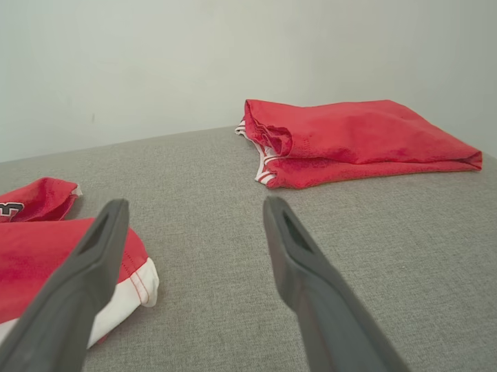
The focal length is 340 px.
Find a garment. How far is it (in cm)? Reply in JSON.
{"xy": [343, 141], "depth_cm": 31.9}
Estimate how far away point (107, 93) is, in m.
0.61
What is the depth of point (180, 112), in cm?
63.6
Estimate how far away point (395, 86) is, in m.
0.64
